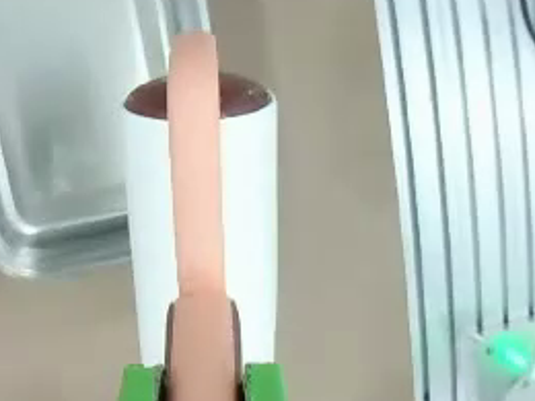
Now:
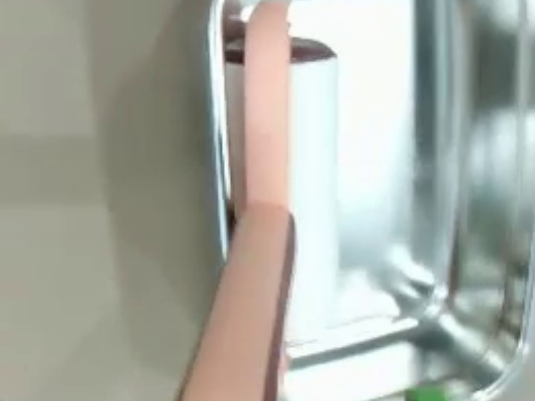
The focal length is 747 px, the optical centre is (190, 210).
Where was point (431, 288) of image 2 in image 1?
hidden
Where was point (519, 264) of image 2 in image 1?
hidden
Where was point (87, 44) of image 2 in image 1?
out of view
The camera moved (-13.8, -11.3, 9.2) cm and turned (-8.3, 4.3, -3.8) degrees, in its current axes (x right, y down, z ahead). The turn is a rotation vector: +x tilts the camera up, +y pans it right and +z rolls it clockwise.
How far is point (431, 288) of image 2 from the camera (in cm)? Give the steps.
Match in image 1: hidden, so can't triangulate
Depth by eye ≈ 31.8 cm
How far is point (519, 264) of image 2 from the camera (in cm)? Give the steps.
Match in image 1: hidden, so can't triangulate
Depth by eye ≈ 27.2 cm
